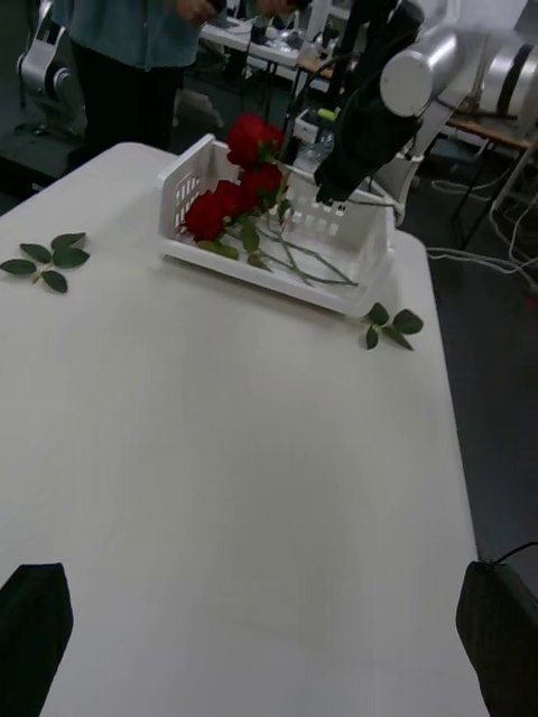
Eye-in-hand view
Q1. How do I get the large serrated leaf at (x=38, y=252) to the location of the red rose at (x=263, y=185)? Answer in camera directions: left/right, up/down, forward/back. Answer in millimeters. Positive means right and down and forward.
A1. (321, -157, 156)

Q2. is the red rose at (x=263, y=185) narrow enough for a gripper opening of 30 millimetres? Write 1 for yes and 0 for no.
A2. 0

